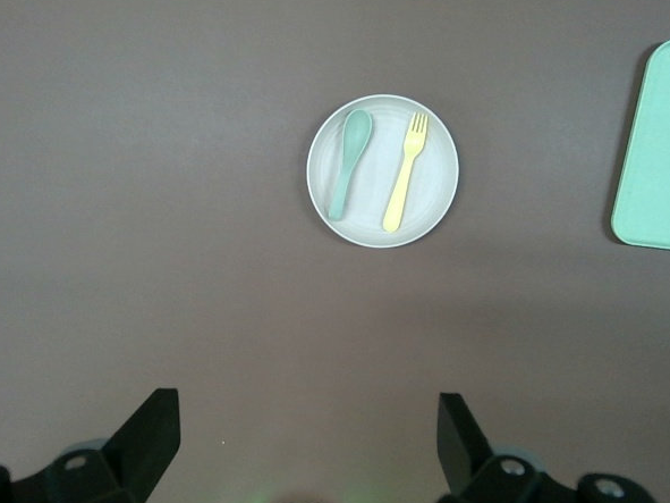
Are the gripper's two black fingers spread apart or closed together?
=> The two black fingers are spread apart.
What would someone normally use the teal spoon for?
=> Scooping up and eating food
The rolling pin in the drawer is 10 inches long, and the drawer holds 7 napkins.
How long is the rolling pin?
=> The rolling pin is 10 inches long.
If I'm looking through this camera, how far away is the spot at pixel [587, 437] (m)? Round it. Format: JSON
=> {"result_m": 0.65}
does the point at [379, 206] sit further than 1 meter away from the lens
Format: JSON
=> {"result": false}
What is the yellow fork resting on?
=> A white plate
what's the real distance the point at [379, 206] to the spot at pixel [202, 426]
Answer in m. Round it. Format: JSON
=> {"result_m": 0.42}
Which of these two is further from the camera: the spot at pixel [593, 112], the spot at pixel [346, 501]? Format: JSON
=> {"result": "spot at pixel [346, 501]"}
